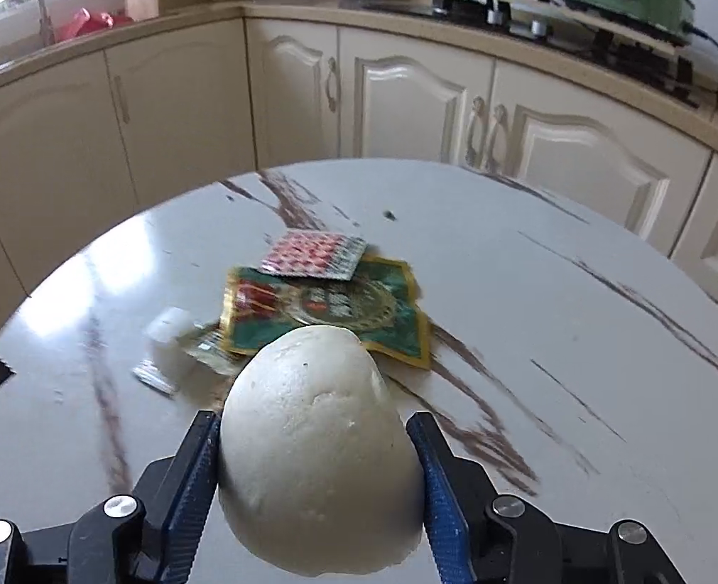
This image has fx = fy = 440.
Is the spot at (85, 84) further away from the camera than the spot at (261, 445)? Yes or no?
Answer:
yes
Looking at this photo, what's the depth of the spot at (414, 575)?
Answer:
Close to 14.8 cm.
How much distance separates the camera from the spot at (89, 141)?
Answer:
93.4 cm, roughly.
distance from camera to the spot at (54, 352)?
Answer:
Depth: 21.7 cm.
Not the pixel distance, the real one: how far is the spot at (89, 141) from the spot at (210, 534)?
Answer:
Approximately 112.1 cm.
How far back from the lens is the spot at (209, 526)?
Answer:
It's 15.7 cm away.
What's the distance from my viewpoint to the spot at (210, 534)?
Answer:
The camera is 15.4 cm from the spot at (210, 534).
